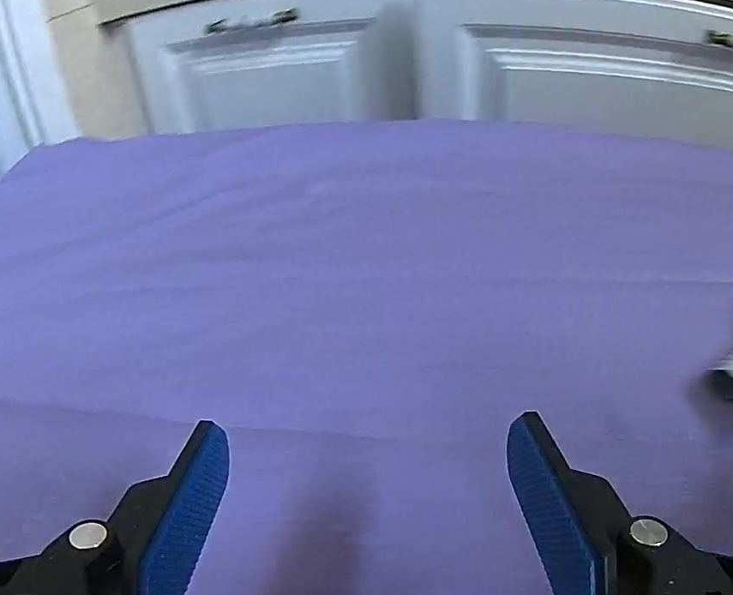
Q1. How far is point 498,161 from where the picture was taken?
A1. around 348 millimeters

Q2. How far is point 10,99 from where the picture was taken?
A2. around 454 millimeters

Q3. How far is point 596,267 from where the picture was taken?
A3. around 251 millimeters

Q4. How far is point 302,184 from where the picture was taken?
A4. around 345 millimeters

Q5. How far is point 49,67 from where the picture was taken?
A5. around 492 millimeters

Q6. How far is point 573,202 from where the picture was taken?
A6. around 301 millimeters

